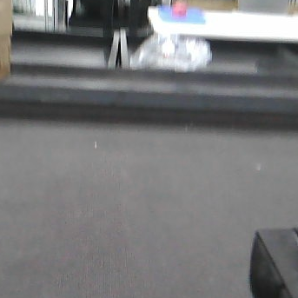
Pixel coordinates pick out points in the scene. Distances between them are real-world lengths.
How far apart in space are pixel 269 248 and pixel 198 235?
20.63 inches

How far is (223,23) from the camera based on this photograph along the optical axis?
2.24 metres

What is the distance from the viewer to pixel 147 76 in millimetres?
1129

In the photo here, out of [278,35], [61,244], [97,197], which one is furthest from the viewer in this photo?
[278,35]

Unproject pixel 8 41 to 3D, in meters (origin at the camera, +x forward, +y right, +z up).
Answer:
(1.059, -0.353, 0.271)

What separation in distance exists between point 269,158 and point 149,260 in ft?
1.25

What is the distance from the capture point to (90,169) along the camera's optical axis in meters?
0.75

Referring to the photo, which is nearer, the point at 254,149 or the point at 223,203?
the point at 223,203

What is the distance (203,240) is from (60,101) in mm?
462

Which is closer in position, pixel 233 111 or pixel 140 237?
pixel 140 237

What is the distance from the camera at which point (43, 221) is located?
61.3 centimetres

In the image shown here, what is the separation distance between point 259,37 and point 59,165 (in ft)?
4.84

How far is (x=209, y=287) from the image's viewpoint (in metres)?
0.53

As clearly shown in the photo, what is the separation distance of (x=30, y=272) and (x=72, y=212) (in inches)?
5.16

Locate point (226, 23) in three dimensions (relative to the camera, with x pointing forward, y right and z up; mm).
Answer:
(2249, 397, 647)

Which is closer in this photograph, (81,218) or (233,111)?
(81,218)

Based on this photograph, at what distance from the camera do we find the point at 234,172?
2.559ft

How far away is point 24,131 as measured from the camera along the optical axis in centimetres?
86.2

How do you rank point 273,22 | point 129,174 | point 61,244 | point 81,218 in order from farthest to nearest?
point 273,22 → point 129,174 → point 81,218 → point 61,244

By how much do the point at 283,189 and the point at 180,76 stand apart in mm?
495

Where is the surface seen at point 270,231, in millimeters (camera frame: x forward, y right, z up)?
(110, 30, -21)

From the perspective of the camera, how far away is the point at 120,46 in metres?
1.63

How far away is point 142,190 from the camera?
70.5 centimetres
